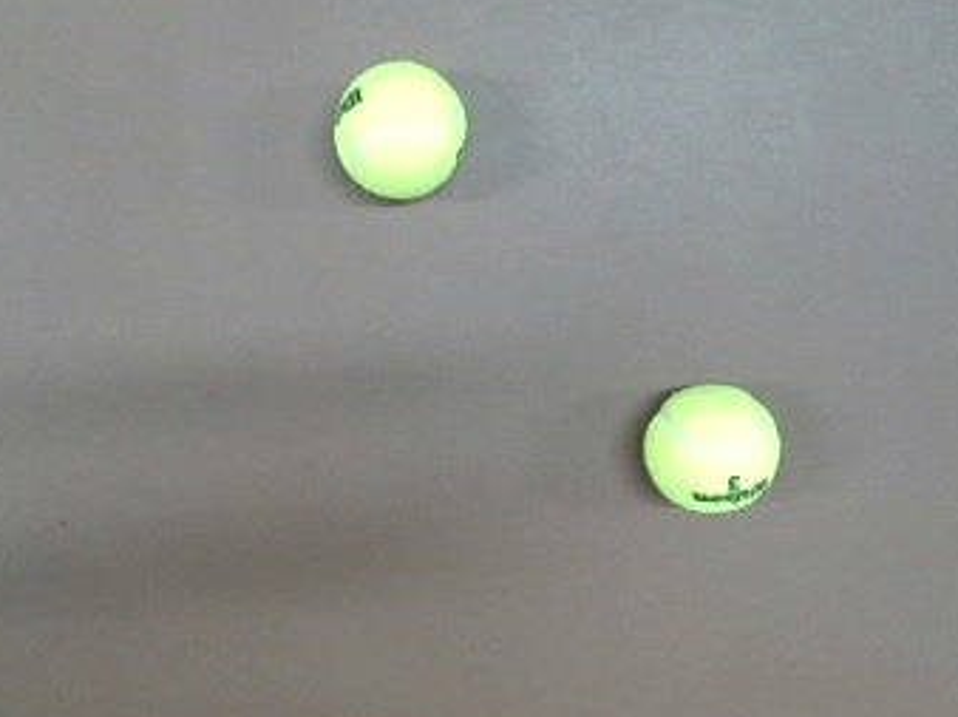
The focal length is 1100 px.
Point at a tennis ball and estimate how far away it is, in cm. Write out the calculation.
Pixel: (398, 128)
Opposite edges: (379, 197), (418, 67)
Size in pixels = √((418 - 379)² + (197 - 67)²) = 136 px
True size ≈ 6.6 cm
Distance from the camera = focal length · true size / size in pixels = 1100 · 6.6 / 136 = 53.4 cm
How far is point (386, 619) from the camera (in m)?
0.633
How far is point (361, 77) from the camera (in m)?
0.549
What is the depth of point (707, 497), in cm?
56.0
